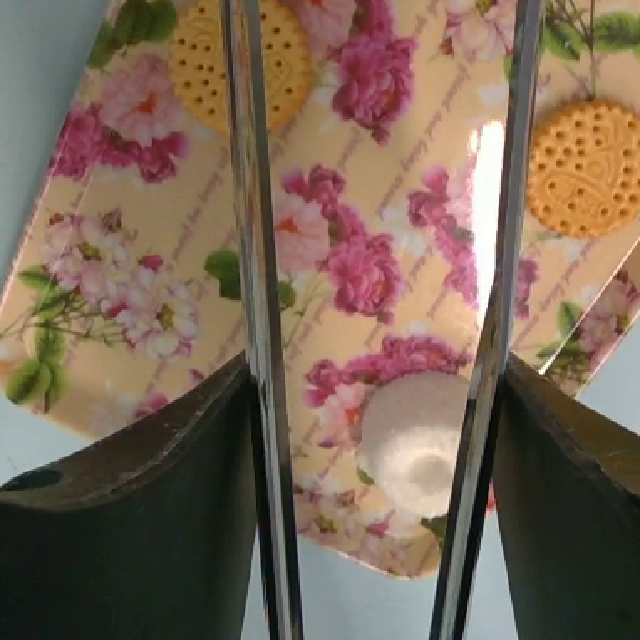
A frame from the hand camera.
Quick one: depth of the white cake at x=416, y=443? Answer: ~9.7 inches
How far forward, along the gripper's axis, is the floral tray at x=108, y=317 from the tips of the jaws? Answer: ~2.9 inches
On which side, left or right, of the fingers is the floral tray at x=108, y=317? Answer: Left
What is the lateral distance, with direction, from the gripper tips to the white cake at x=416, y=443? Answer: Right: 0.6 inches
